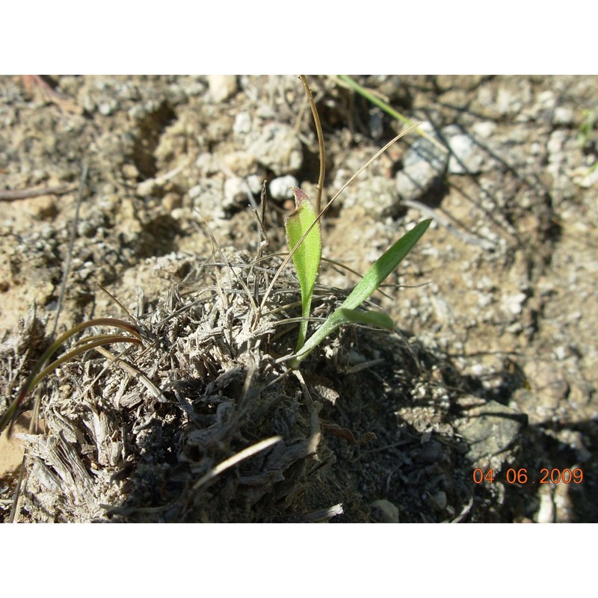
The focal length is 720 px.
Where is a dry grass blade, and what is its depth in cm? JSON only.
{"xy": [236, 460], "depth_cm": 14.8}
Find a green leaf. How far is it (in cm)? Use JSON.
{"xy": [304, 253], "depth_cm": 17.2}
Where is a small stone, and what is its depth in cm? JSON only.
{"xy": [490, 429], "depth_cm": 19.8}
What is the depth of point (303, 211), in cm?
17.2
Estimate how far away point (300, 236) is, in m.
0.173
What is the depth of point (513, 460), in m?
0.197
